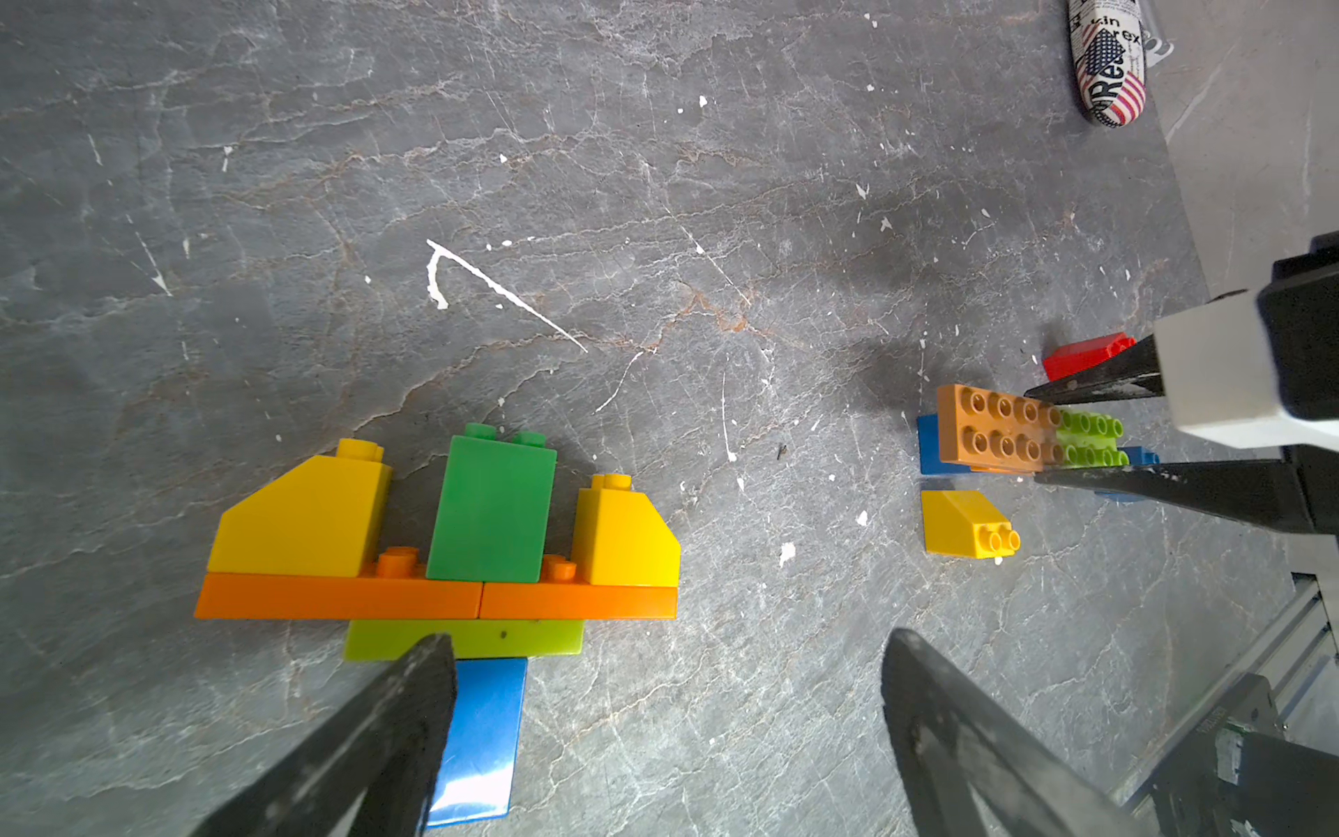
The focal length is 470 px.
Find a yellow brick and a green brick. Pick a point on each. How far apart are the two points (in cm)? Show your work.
Yellow brick: pixel (304, 527), depth ≈ 11.9 cm
Green brick: pixel (490, 527), depth ≈ 13.7 cm
Gap in the image plane ≈ 4.1 cm
Depth gap = 13.7 − 11.9 = 1.8 cm
Distance = √(gap in the image plane² + depth gap²) = √(4.1² + 1.8²) = 4.5 cm
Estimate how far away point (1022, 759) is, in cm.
6.2
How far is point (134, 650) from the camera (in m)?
0.125
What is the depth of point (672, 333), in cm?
21.0
